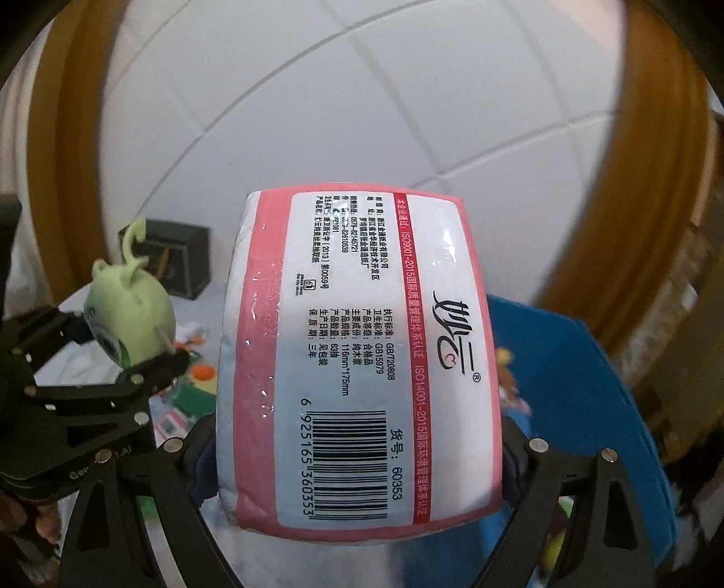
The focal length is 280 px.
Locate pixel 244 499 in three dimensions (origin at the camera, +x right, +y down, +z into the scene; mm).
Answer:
(-33, 56, 62)

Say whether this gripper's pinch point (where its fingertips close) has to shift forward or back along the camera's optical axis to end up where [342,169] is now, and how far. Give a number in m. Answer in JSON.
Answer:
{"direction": "forward", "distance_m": 0.389}

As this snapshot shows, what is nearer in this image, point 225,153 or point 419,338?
point 419,338

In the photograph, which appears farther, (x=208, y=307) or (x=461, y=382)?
(x=208, y=307)

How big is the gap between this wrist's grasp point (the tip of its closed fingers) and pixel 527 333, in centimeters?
42.5

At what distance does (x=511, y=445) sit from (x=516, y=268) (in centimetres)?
69.2

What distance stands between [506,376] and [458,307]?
1.422 ft

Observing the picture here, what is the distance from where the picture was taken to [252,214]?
9.4 cm

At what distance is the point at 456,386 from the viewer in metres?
0.08

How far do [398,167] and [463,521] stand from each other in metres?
0.57

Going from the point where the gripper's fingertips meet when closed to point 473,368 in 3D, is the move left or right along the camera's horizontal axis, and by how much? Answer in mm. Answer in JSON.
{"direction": "right", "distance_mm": 35}

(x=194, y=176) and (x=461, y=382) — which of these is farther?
(x=194, y=176)

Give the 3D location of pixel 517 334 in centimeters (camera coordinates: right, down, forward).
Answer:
(27.6, 4.7, 42.8)

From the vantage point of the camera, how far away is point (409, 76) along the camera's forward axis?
398 millimetres

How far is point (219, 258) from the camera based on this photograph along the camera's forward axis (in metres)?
0.62

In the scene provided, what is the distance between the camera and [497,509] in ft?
0.21

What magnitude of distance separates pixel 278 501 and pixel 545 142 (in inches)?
28.84

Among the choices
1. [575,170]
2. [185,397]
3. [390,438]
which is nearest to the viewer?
[390,438]

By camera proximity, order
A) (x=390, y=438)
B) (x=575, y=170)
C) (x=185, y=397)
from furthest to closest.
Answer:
(x=575, y=170)
(x=185, y=397)
(x=390, y=438)

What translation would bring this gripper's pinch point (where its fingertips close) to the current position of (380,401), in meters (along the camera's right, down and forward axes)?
(0.005, -0.010, -0.054)

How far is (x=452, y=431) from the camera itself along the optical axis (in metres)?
0.07

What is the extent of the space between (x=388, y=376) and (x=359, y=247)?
0.04 m

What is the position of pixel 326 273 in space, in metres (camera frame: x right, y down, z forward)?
(-0.010, -0.011, 0.087)

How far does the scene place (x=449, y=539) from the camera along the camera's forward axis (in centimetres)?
21.9

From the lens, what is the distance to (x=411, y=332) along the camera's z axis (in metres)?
0.08

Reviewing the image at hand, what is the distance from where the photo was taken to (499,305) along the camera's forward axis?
39.2 cm

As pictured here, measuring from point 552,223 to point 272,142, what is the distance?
0.68 metres
